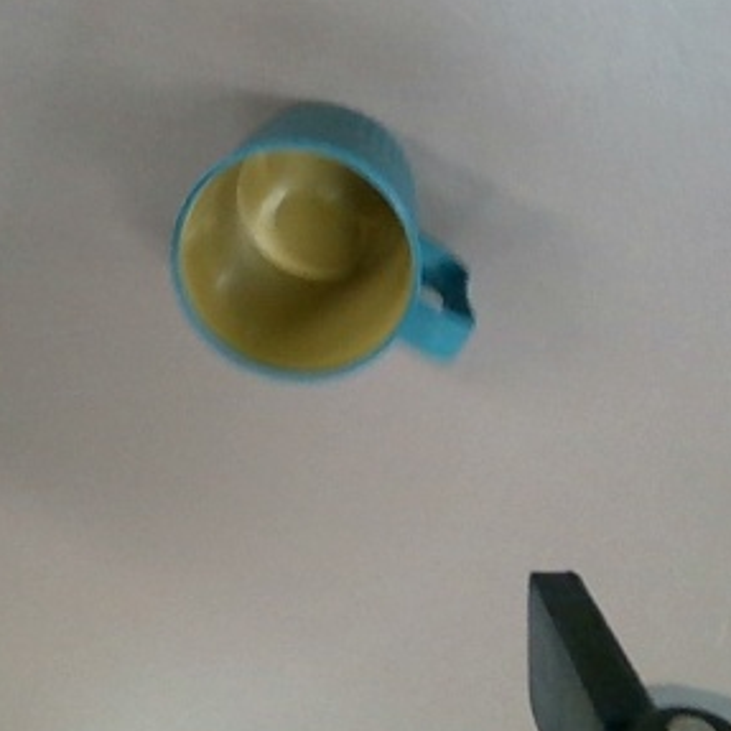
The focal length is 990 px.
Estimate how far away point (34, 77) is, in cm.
40.3
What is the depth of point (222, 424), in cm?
43.7
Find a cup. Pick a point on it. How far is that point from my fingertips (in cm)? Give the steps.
Where the fingertips would meet: at (239, 592), depth ≈ 16.4 cm
Cup: at (306, 268), depth ≈ 40.5 cm
Forward = object depth - fingertip depth = 40.5 - 16.4 = 24.1 cm
Right of the fingertips ≈ 1.2 cm
Down from the fingertips ≈ -4.5 cm
Distance = √(forward² + right² + down²) = √(24.1² + 1.2² + (-4.5)²) = 24.5 cm
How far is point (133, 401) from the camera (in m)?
0.440
